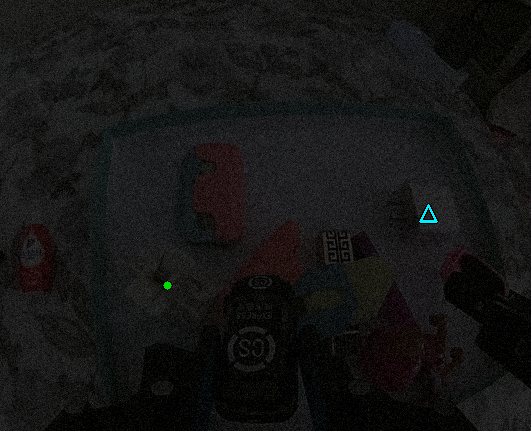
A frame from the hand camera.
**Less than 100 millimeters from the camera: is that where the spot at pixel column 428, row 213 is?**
No

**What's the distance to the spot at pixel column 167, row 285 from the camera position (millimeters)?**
135 millimeters

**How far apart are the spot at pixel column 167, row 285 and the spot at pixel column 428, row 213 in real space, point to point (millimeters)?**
176 millimeters

